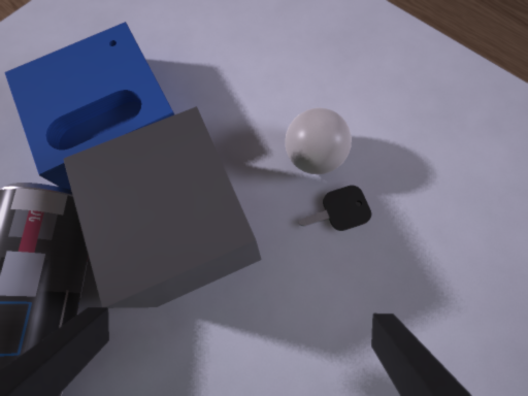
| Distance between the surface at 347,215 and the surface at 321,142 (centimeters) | 5.4 |
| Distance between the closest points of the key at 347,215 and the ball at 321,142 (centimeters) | 1.3 |
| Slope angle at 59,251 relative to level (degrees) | 58 |
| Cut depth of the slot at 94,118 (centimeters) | 1.3 |
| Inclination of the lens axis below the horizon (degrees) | 71 |
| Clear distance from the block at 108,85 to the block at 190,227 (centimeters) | 1.9 |
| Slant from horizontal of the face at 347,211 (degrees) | 0 |
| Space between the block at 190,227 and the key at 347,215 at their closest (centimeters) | 3.2 |
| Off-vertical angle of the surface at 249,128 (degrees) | 90 |
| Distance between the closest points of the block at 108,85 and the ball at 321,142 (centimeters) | 7.2 |
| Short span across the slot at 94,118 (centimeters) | 2.5 |
